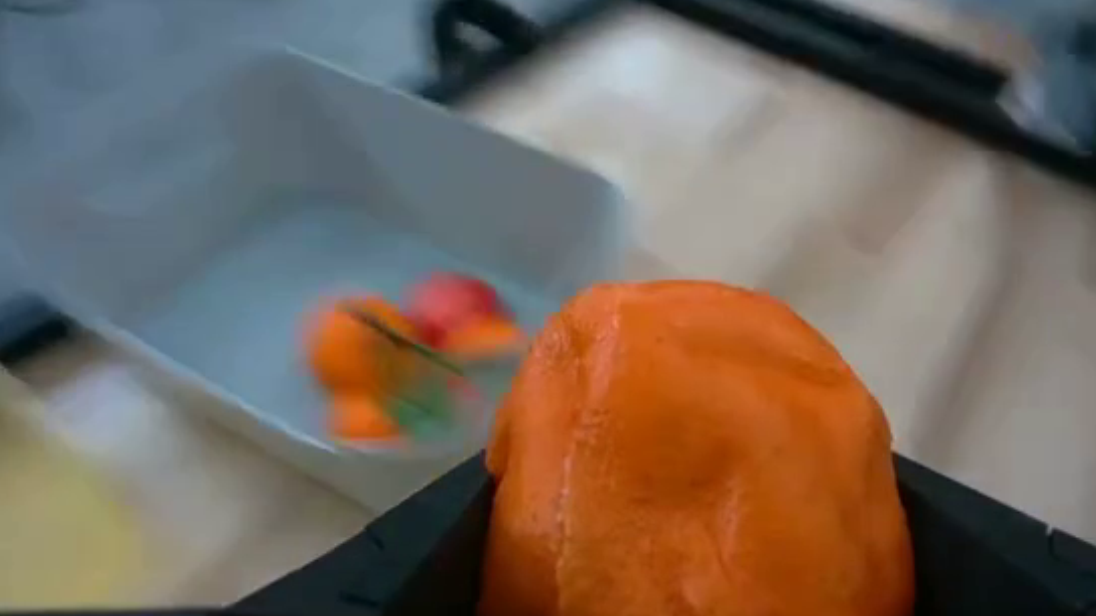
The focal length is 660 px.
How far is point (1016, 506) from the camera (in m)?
0.270
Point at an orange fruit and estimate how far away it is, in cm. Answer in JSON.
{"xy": [698, 502], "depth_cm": 7.5}
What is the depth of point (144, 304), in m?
0.284
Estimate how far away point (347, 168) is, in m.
0.315
